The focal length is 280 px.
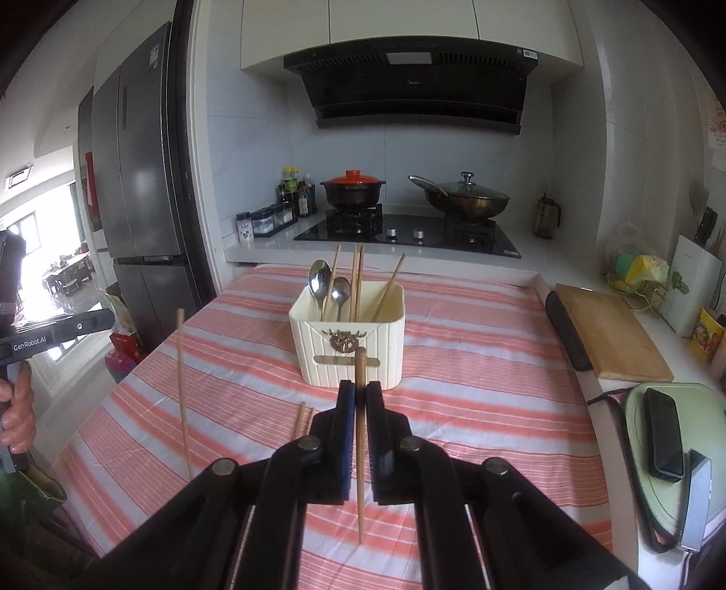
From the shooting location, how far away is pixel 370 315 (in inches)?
18.64

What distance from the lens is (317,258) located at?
0.831 m

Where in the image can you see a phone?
(664,431)

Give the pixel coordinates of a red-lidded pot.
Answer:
(353, 189)

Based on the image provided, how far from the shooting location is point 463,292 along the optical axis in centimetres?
67.6

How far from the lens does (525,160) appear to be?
0.940m

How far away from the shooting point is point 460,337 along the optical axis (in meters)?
0.518

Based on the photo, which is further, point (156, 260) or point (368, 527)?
point (156, 260)

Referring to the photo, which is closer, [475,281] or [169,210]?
[475,281]

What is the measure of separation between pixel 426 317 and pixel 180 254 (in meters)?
0.948

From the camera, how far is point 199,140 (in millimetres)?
669

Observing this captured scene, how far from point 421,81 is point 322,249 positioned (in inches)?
30.60

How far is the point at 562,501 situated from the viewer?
216 mm

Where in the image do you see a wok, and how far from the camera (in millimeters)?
(465, 198), 778 millimeters

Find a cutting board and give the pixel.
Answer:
[610, 336]

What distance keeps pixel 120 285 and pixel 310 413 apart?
5.420 feet

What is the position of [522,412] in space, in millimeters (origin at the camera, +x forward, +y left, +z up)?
(353, -250, -151)

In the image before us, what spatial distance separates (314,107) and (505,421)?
1.285 meters

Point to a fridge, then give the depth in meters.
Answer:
(141,204), 0.865 meters

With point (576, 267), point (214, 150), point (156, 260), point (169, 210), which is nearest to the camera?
point (576, 267)

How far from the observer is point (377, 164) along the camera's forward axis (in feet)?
3.816

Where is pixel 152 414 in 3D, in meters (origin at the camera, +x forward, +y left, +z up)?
(0.364, 0.358, -0.174)
